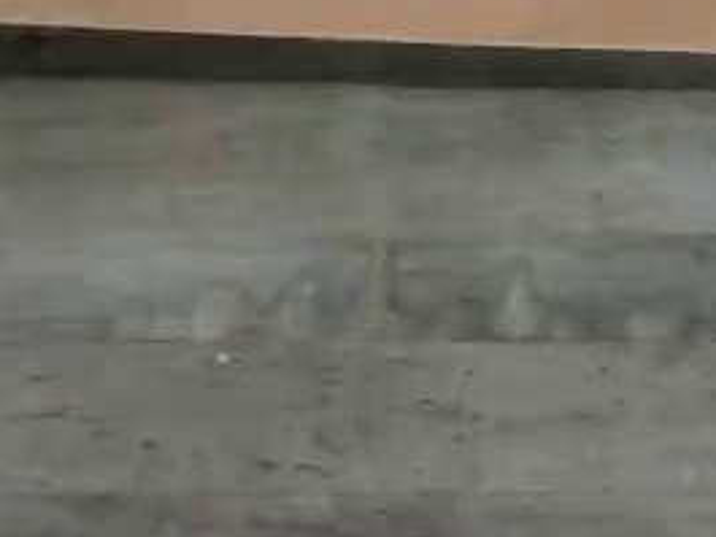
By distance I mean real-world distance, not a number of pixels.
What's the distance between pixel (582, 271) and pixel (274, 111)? 5.0 inches.
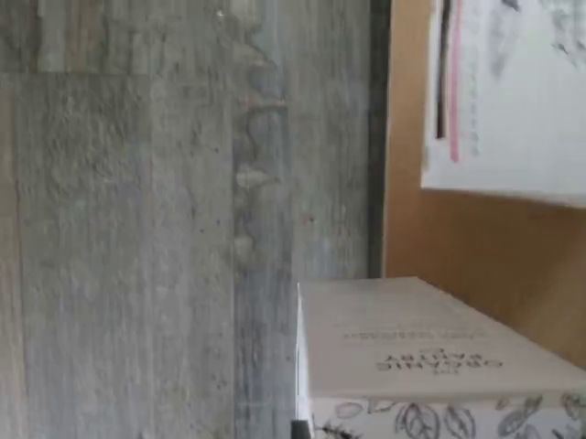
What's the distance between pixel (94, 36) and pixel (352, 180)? 7.7 inches.
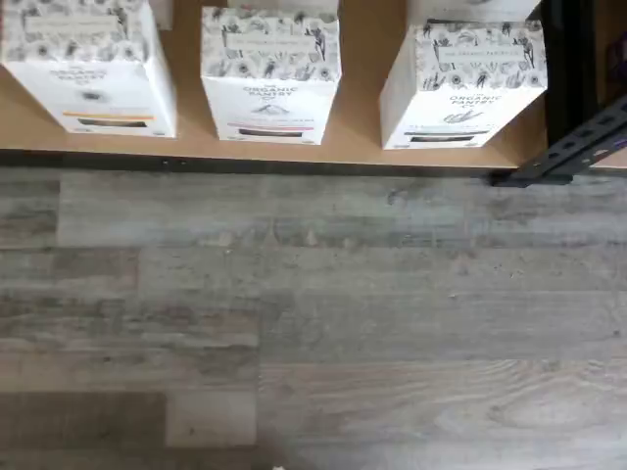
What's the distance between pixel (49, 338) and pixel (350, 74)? 18.8 inches.
